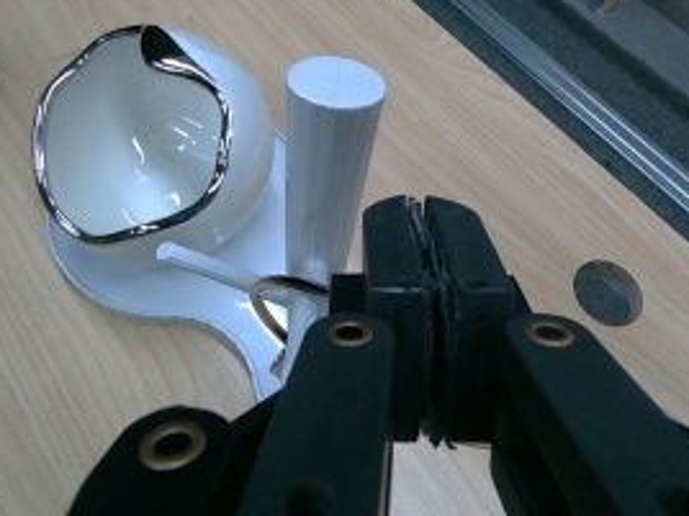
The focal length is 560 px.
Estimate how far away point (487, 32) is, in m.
1.406
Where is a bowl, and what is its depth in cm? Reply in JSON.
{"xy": [152, 124], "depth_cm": 35.6}
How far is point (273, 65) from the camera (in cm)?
45.7
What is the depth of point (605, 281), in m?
0.398
